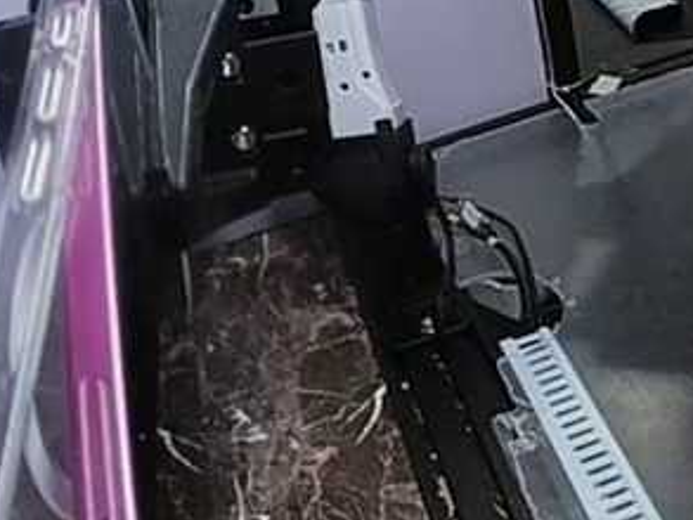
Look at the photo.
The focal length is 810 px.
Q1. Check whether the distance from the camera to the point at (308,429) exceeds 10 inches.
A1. Yes

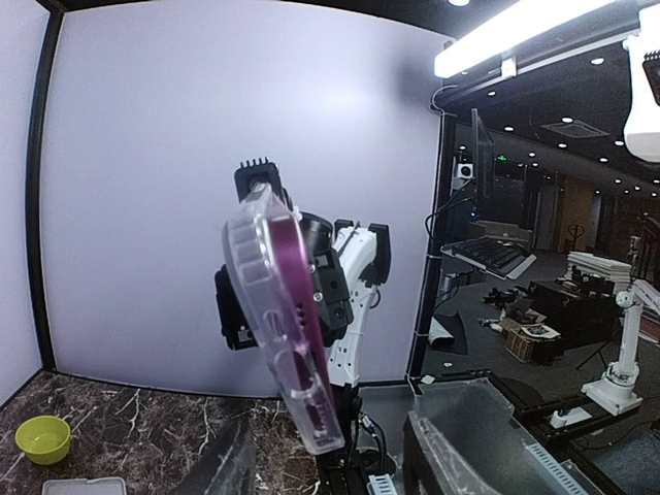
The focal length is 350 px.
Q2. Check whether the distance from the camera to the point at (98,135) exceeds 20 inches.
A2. Yes

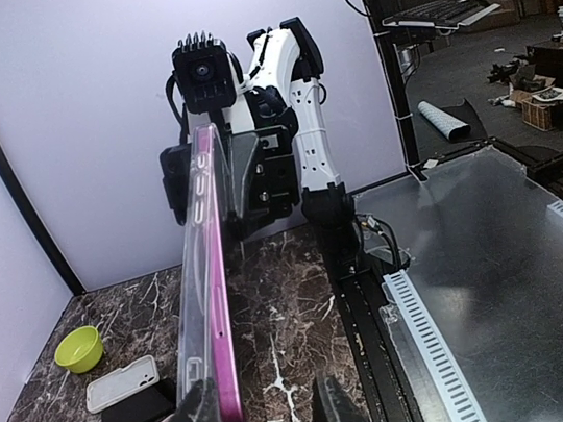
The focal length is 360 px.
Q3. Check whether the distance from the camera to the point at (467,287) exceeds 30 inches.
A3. No

